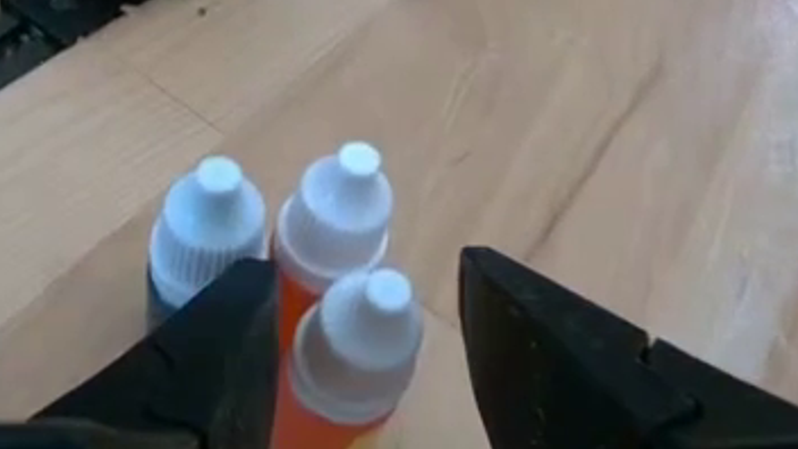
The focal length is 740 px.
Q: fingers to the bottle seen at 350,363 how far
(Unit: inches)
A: roughly 0.7 inches
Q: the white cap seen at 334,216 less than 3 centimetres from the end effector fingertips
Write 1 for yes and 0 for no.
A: 1
